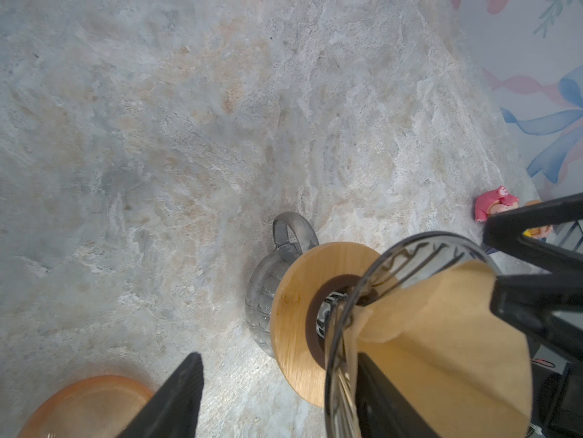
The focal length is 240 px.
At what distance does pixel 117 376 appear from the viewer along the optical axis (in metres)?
0.20

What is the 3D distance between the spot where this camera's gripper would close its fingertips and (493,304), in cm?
8.5

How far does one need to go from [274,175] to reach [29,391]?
0.884 ft

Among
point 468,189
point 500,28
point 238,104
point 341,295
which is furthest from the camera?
point 500,28

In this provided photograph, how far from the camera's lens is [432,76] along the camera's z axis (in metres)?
0.36

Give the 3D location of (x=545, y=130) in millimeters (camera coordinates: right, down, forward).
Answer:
(416, -136, 427)

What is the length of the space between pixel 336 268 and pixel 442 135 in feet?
0.99

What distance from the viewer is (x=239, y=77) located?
0.26 metres

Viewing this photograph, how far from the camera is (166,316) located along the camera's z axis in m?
0.22

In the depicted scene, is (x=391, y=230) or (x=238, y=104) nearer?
(x=238, y=104)

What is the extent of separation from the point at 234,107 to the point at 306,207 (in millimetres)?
126

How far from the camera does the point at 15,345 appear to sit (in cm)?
18.1

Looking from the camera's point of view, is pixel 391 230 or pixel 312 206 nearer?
pixel 312 206

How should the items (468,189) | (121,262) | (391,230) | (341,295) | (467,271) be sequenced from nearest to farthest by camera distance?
1. (467,271)
2. (341,295)
3. (121,262)
4. (391,230)
5. (468,189)

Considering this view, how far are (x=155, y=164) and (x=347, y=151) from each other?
8.32 inches

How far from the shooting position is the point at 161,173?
22.7 centimetres

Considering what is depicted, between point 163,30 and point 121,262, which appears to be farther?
point 163,30

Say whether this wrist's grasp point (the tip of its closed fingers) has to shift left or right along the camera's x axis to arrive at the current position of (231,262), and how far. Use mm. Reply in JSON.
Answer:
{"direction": "left", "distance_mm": 56}

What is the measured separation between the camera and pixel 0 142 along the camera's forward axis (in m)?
0.19

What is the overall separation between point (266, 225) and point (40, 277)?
0.20m

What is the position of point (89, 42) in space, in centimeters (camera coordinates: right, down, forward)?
(-18.1, -14.8, 21.4)

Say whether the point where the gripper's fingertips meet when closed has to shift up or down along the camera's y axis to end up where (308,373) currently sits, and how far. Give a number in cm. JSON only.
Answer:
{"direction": "down", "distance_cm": 3.7}

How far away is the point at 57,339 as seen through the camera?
0.19 m

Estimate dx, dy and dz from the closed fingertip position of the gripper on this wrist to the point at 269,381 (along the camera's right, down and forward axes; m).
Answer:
(-0.018, 0.104, 0.156)

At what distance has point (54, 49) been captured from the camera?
205mm

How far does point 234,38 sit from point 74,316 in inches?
11.42

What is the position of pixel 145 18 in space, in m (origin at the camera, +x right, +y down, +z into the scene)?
(-0.141, -0.179, 0.232)
